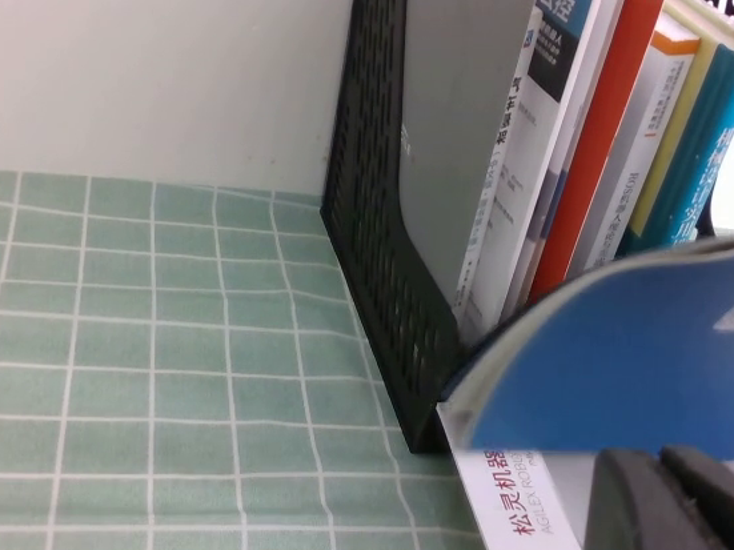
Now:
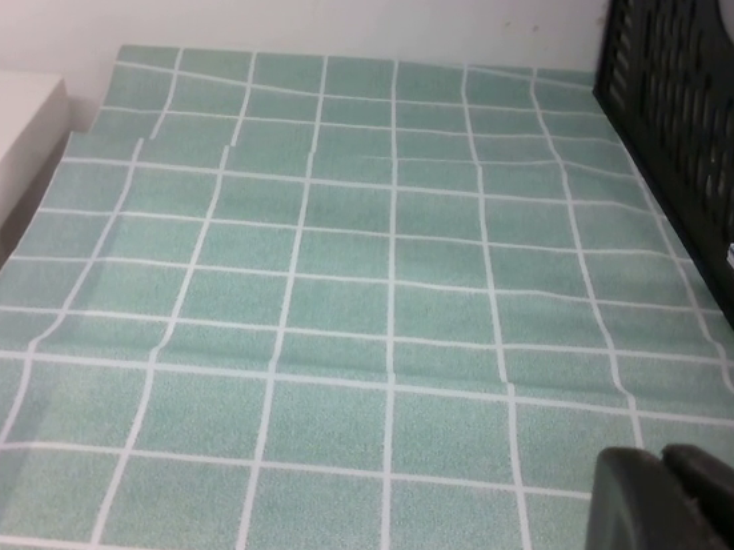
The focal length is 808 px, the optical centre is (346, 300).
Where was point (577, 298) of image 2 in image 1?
[298, 424]
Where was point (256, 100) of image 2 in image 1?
[23, 222]
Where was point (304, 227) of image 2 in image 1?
[74, 366]
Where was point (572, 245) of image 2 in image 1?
[296, 373]
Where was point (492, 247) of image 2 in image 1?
[234, 378]
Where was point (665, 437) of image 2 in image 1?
[352, 546]
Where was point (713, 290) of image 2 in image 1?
[395, 409]
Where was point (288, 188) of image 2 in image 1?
[58, 325]
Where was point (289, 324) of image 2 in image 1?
[64, 470]
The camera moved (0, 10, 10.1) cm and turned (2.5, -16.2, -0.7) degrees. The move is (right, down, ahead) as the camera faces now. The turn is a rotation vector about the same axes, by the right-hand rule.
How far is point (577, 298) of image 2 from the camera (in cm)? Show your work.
Same point in image 1: (298, 424)
Lens distortion: small
With the camera's turn undone = (298, 424) rotated by (-2.5, 16.2, 0.7) degrees = (528, 465)
Shift in y = 465 - 298 = 167 px
Pixels from centre = 465 - 300 = 165 px
Depth = (focal length × move down - pixels from centre × move ahead) / shift = (808 × 10 - 165 × 10.1) / 167 = (8080 - 1666.5) / 167 = 6413.5 / 167 = 38.4 cm
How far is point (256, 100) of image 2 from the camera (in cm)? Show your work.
Same point in image 1: (23, 222)
Lens distortion: small
With the camera's turn undone = (23, 222) rotated by (-2.5, 16.2, 0.7) degrees = (268, 259)
Shift in y = 259 - 100 = 159 px
Pixels from centre = 259 - 300 = -41 px
Depth = (focal length × move down - pixels from centre × move ahead) / shift = (808 × 10 - (-41) × 10.1) / 159 = (8080 - (-414.1)) / 159 = 8494.1 / 159 = 53.4 cm
